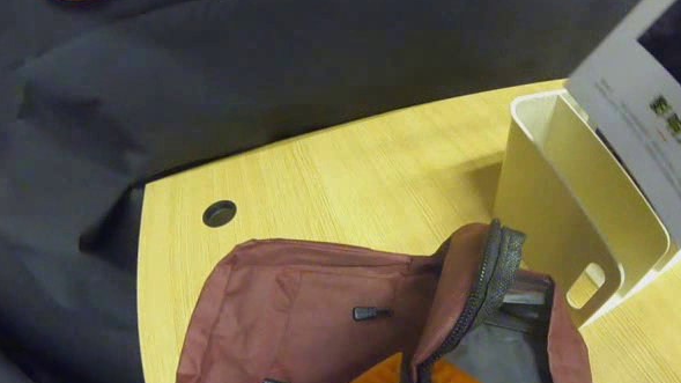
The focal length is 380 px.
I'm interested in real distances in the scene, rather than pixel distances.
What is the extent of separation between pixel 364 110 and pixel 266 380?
52.5 cm

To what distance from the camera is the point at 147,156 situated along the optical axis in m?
0.569

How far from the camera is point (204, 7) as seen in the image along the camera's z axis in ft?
1.302

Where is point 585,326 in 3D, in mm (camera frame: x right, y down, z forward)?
(281, 178, 335)

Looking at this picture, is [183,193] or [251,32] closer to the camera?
[251,32]

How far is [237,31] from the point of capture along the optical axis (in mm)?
442

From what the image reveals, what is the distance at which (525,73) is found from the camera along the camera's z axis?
674 mm

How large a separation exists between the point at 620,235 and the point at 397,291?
0.279m

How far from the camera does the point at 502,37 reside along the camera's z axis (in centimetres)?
56.9

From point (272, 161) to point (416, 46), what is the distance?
0.321m

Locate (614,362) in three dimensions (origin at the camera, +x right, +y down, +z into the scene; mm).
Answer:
(303, 220, 291)

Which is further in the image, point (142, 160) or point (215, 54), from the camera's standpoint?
point (142, 160)

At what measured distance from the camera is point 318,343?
0.964 ft

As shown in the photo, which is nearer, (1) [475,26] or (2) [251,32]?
(2) [251,32]

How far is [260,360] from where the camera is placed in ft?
0.931

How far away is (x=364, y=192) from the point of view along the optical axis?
548 mm

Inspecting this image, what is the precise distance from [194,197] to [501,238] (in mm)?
542
